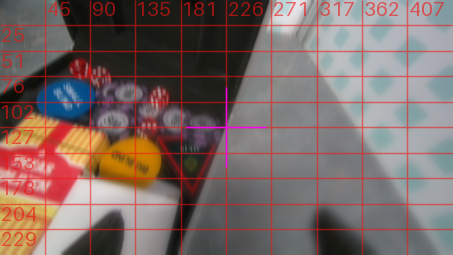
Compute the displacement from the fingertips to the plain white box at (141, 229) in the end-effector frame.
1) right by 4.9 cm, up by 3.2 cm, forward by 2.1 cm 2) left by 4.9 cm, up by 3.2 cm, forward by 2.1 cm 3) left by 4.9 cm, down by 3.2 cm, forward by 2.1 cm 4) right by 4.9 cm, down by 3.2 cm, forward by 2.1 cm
3)
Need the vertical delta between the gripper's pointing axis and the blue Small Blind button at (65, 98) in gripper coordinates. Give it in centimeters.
Up by 1.1 cm.
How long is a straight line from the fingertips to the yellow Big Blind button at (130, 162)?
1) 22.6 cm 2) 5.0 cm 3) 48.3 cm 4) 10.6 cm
4)
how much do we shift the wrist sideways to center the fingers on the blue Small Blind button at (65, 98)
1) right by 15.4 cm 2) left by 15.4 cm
2)
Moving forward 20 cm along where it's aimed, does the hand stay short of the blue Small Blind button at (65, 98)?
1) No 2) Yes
1)
